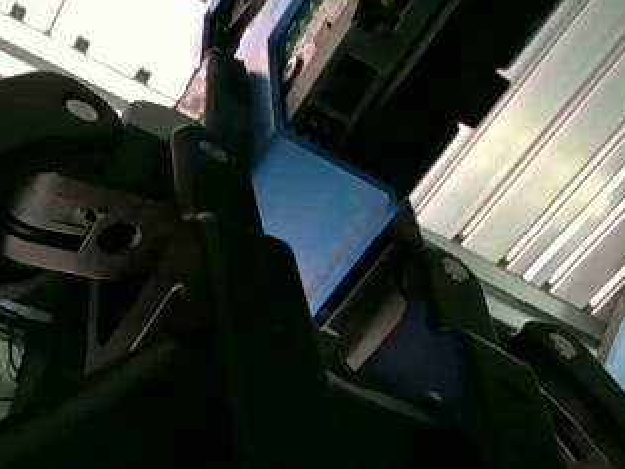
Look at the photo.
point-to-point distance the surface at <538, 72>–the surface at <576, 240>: 13.1 centimeters
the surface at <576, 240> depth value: 55.5 centimeters
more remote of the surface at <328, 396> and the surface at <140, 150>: the surface at <140, 150>
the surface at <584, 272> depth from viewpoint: 57.1 centimeters
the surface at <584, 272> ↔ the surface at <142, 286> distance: 51.4 centimeters
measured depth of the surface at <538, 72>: 48.4 centimeters
